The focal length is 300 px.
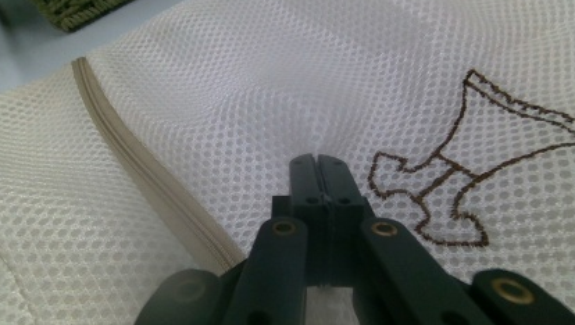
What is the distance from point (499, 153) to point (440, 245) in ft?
0.108

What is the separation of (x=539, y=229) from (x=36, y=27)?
307 mm

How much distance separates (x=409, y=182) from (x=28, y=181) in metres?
0.132

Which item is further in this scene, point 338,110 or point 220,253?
point 338,110

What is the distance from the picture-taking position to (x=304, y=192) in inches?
3.21

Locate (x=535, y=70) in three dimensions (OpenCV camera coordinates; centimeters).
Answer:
(8.4, -3.1, 10.0)

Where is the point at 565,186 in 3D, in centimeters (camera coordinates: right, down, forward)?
(7.4, 0.6, 7.9)

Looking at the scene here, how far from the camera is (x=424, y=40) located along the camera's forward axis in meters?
0.121

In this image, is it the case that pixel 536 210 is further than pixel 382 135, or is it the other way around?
pixel 382 135

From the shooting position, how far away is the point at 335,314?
80 millimetres

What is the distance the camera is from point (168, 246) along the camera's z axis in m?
0.091

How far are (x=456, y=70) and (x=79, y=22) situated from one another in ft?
0.771

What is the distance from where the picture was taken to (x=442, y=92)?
0.103 meters

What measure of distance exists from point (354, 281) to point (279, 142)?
5.2 centimetres

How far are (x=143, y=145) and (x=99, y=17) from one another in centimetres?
15.4

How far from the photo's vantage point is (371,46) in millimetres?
135

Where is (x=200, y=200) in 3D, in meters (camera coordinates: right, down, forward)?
(-0.028, 0.012, 0.097)

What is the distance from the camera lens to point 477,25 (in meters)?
0.122

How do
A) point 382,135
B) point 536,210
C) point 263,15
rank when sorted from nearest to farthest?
point 536,210 < point 382,135 < point 263,15

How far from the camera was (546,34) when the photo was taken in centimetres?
11.3

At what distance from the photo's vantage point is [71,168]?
0.382 ft

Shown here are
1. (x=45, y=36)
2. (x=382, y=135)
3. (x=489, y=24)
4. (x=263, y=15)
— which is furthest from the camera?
(x=45, y=36)

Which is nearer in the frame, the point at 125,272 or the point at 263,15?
the point at 125,272
